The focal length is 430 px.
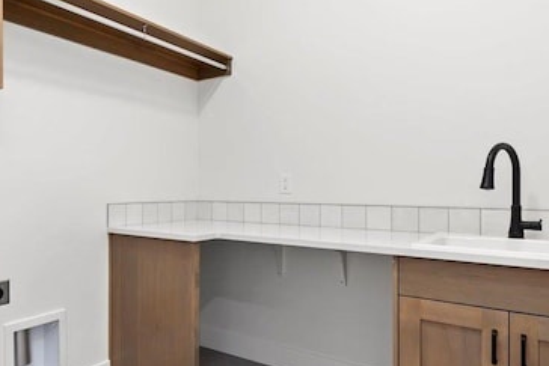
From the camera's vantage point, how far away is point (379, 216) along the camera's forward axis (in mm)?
2255

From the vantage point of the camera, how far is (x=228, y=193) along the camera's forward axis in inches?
107

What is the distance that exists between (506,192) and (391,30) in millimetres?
923

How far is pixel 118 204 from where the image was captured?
2.25 metres

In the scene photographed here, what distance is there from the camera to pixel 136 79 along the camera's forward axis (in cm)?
239

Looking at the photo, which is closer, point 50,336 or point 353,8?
point 50,336

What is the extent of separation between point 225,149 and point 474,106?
4.51ft

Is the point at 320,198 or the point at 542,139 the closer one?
the point at 542,139

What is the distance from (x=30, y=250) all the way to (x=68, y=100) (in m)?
0.74

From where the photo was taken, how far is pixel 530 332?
1429 mm

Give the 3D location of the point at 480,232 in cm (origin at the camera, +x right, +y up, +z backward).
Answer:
(88, -22, -204)

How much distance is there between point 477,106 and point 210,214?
5.24ft

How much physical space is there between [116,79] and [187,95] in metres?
0.58

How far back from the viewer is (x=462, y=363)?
1.53m

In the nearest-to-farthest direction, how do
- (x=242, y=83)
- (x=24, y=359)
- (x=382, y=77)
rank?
(x=24, y=359) < (x=382, y=77) < (x=242, y=83)

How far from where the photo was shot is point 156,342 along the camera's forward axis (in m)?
2.02

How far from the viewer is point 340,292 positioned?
240 centimetres

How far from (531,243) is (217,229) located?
1310mm

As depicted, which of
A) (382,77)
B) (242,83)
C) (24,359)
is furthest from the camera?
(242,83)

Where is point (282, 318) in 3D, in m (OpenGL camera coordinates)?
(0.03, -0.80, -2.56)

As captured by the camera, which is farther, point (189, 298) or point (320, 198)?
point (320, 198)

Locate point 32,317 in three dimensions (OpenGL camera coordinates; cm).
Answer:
(-109, -61, -181)

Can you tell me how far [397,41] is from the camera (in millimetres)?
2234
